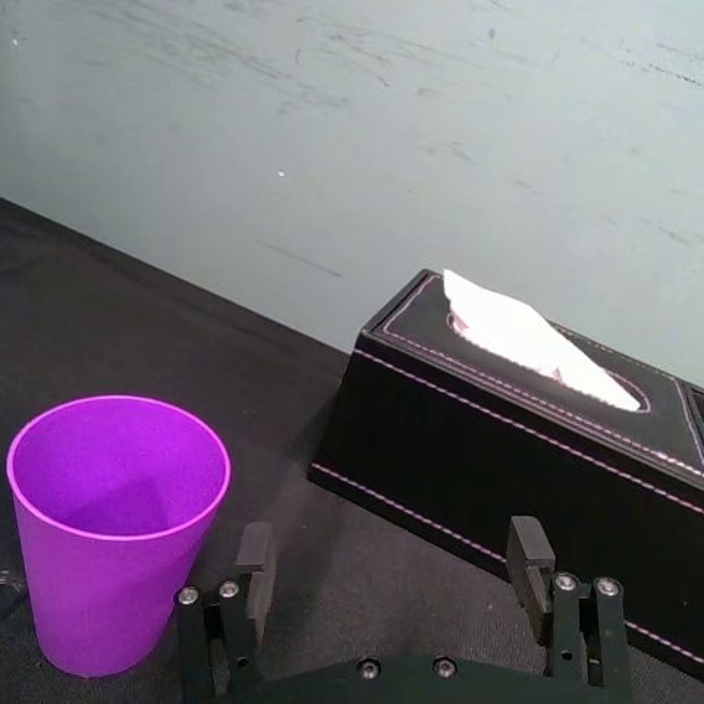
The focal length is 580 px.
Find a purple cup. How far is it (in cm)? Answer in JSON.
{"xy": [119, 477], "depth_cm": 21.3}
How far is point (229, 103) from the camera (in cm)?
67.2
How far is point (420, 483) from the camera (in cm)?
29.1
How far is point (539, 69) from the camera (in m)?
0.552
